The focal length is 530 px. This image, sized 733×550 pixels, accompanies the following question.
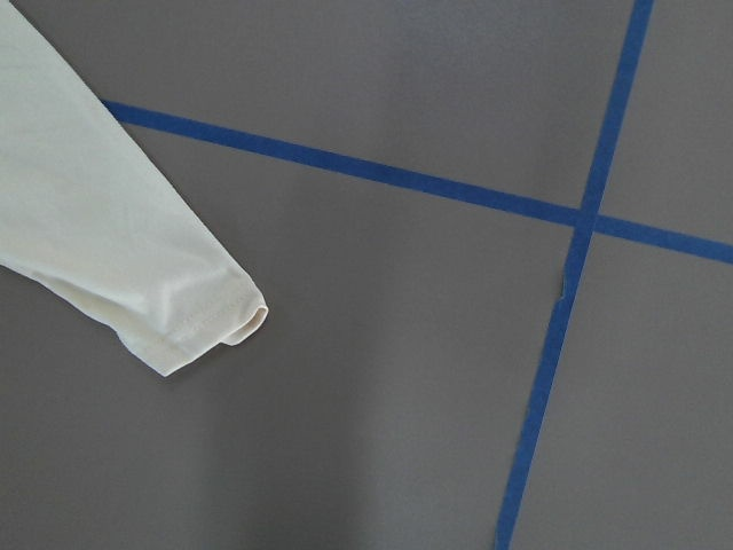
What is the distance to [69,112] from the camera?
29.9cm

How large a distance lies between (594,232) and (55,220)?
0.299 meters

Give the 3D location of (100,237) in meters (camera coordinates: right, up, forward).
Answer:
(-0.149, 0.020, 0.295)

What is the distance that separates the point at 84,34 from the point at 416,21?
188 mm

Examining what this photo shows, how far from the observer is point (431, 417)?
297 mm

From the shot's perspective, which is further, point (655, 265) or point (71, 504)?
point (71, 504)

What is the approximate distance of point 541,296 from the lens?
0.292 m

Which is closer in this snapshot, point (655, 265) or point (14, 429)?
point (655, 265)

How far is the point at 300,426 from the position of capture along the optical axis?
301mm

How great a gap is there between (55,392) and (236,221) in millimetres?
146

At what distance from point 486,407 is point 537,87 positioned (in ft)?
0.583

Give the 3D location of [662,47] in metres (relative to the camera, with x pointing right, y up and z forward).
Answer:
(0.158, 0.121, 0.283)

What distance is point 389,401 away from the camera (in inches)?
11.74

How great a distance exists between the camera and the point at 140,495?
12.10 inches

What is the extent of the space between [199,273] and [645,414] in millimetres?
257

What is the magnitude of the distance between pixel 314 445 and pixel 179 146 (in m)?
0.186

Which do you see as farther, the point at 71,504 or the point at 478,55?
the point at 71,504

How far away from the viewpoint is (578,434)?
0.962 ft

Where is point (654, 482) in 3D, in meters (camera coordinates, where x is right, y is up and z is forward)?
(0.158, -0.116, 0.292)

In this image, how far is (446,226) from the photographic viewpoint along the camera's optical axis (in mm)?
293

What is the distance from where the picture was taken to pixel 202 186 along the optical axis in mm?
300
